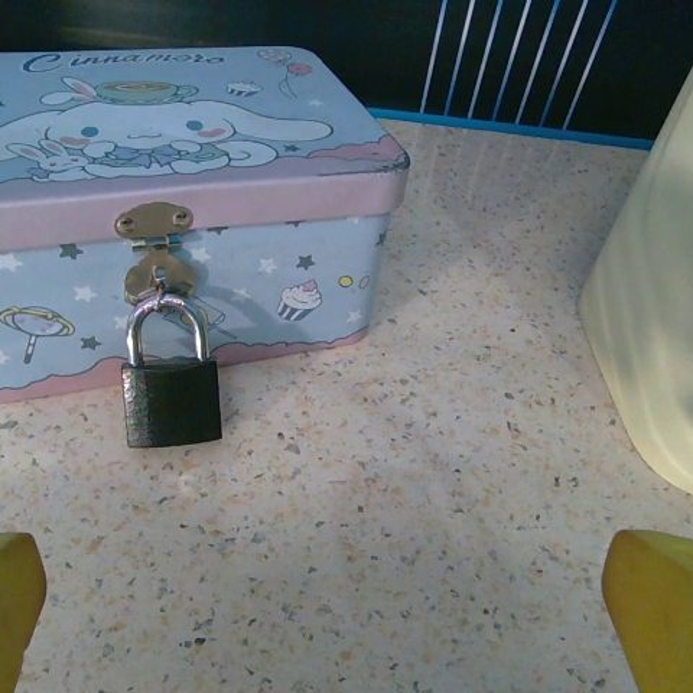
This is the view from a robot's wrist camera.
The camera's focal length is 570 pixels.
The cartoon-printed tin box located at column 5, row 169 is to the right of the end effector, true? Return a boolean.
False
In this image, is the padlock less than 20 centimetres from the tips of the fingers? Return a boolean.
True
Up or down from the gripper's aim in the wrist cam: how far to the cartoon-printed tin box (centimeters)?
About 4.8 centimetres up.
